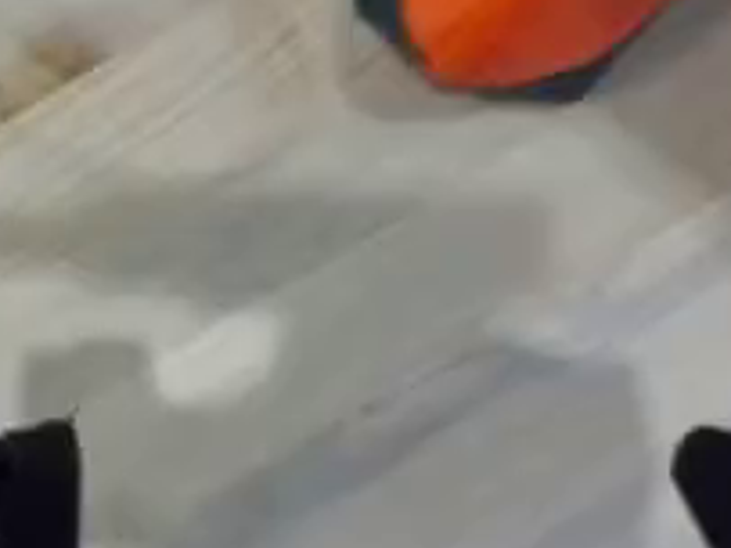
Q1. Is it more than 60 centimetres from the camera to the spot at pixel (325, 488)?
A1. no

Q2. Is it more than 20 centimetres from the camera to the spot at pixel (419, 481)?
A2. yes

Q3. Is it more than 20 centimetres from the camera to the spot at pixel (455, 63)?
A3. yes

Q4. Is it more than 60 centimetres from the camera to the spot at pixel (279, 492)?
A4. no

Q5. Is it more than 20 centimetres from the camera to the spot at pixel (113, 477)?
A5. yes

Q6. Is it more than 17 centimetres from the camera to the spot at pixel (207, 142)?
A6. yes

